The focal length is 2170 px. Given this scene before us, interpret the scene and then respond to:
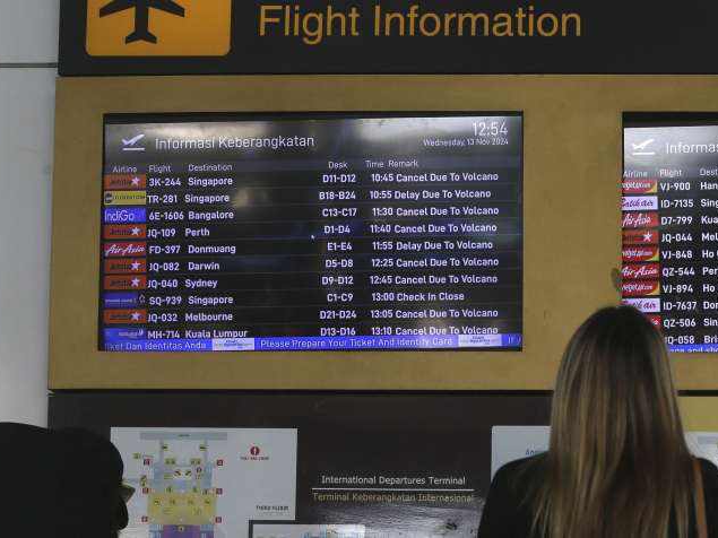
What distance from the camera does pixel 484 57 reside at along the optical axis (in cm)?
730

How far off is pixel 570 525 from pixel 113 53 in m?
3.58

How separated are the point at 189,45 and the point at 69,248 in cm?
81

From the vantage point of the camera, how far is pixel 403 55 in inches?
289

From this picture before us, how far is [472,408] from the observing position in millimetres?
7112

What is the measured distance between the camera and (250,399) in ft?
23.7

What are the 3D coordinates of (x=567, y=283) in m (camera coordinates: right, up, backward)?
(0.68, -0.05, -7.09)

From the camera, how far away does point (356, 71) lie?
7340 millimetres

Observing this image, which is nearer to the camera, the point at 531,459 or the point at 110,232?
the point at 531,459

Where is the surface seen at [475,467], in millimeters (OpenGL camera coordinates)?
(382, -651, -7108)

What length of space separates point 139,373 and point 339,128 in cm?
106

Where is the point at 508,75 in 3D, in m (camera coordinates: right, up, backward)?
(0.50, 0.65, -7.27)

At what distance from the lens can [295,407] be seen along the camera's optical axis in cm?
720

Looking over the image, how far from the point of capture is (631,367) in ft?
14.6

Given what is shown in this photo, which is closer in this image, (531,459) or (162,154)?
(531,459)

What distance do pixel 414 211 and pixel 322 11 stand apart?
2.56 ft

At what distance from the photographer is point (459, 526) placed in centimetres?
709

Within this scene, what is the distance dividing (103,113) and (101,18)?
0.33m

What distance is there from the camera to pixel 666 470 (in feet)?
14.3

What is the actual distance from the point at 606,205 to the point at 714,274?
415 millimetres
